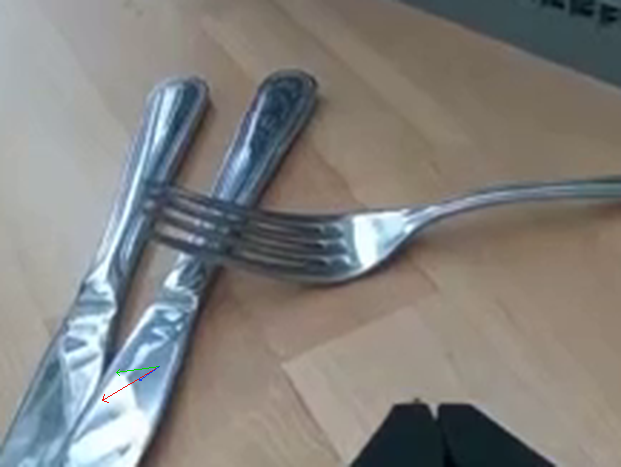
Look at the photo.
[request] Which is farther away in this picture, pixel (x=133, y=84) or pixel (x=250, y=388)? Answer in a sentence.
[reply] Pixel (x=133, y=84) is farther.
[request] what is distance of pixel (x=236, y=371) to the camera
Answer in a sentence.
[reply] It's about 229 millimetres away.
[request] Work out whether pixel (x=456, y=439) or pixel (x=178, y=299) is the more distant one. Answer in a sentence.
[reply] It would be pixel (x=178, y=299).
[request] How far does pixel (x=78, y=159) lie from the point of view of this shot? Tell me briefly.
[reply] 308 millimetres, roughly.
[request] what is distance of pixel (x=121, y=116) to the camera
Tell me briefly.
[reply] Roughly 325 millimetres from the viewpoint.
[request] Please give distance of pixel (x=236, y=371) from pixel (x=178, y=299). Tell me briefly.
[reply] Close to 29 millimetres.
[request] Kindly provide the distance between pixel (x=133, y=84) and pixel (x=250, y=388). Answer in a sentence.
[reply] My estimate is 156 millimetres.
